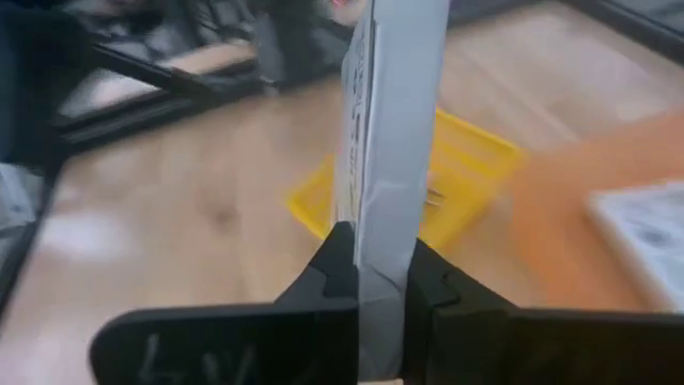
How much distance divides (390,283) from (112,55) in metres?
0.455

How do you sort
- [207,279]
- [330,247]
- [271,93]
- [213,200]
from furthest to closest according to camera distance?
1. [271,93]
2. [213,200]
3. [207,279]
4. [330,247]

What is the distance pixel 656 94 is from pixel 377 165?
411mm

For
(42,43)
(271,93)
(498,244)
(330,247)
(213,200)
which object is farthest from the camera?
(271,93)

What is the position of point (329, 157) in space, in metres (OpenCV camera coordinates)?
(-0.011, -0.036, 0.371)

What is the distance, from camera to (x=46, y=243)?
372 mm

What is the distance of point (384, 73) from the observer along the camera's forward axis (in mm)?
67

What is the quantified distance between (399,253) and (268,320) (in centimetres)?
4.4

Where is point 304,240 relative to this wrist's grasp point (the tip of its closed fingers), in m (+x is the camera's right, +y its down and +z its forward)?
(-0.043, 0.025, 0.200)

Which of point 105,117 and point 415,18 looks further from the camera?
point 105,117

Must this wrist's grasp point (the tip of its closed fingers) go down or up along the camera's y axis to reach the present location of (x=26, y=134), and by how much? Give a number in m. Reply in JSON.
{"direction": "up", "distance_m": 0.051}

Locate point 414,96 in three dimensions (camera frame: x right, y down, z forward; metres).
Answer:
(0.015, -0.019, 0.068)

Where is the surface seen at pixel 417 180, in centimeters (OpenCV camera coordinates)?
(1.6, -0.2, 7.2)

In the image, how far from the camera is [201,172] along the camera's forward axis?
15.63 inches

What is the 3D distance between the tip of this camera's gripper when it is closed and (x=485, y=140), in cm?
20.0

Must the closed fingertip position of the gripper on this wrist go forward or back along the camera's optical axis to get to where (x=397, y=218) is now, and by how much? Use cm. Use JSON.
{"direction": "back", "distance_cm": 3.6}

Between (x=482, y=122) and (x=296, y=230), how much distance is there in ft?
0.724

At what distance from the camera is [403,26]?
6.5cm

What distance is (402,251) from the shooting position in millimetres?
74

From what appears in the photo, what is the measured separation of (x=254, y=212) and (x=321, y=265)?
0.278 m

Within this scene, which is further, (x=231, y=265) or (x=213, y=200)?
(x=213, y=200)

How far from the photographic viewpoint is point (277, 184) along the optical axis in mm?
361

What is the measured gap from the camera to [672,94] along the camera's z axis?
33.1 centimetres

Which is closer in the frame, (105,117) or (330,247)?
(330,247)

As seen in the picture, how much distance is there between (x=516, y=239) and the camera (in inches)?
10.60

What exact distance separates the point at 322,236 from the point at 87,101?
0.517m

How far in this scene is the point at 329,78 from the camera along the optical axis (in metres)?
0.469
